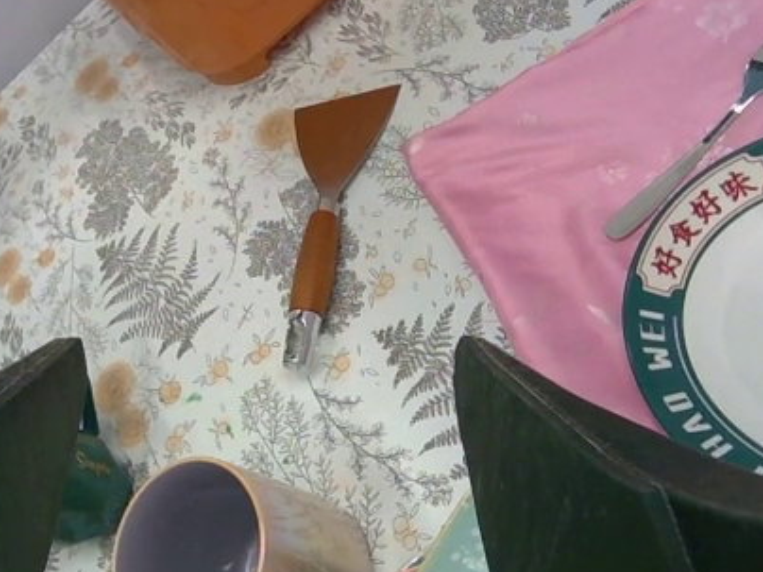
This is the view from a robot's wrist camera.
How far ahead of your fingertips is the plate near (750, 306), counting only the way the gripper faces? ~5.1 inches.
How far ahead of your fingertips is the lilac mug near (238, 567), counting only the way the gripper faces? ~2.1 inches.
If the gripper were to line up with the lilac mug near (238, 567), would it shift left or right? Left.
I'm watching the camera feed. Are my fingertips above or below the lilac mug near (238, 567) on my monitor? Above.
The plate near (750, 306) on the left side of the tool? No.
